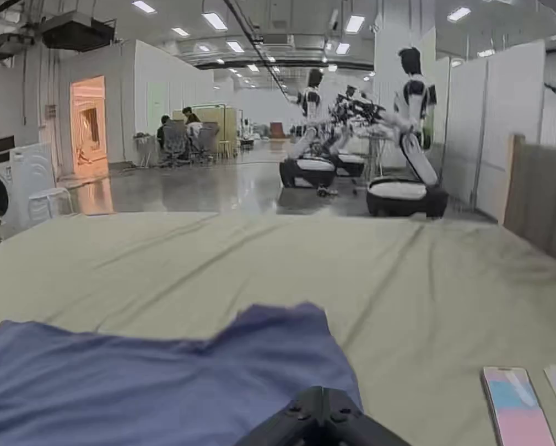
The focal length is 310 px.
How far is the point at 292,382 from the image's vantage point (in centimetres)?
34.5

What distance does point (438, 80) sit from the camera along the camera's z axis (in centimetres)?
404.2

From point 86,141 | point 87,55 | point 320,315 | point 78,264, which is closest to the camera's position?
point 320,315

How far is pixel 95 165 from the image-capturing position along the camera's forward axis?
750.3 centimetres

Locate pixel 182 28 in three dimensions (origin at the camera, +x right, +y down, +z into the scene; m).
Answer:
(-2.862, -5.579, 7.813)

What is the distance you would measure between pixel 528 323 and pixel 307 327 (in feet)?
1.39

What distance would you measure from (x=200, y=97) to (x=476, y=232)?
874.5 centimetres

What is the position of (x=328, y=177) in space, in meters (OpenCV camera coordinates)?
(0.648, -0.605, 4.074)

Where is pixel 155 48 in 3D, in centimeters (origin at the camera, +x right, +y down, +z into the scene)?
(-329.1, -455.6, 713.4)

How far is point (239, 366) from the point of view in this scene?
379 millimetres

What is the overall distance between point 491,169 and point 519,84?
0.98m

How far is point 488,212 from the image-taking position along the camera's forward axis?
286.3cm

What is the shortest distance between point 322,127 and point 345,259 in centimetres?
366.5

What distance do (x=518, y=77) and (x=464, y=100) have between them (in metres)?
1.18

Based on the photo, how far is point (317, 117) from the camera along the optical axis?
12.775ft

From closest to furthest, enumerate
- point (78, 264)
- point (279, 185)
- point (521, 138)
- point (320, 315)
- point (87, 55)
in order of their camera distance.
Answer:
point (320, 315) < point (78, 264) < point (521, 138) < point (279, 185) < point (87, 55)

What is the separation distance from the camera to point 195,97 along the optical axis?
8.36 meters

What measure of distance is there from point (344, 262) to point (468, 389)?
0.44 meters

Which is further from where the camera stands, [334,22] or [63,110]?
[334,22]

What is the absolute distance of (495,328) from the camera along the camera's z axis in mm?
439

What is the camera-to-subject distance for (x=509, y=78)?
231.5 cm

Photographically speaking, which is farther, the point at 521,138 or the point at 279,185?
the point at 279,185

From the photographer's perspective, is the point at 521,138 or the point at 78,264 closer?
the point at 78,264
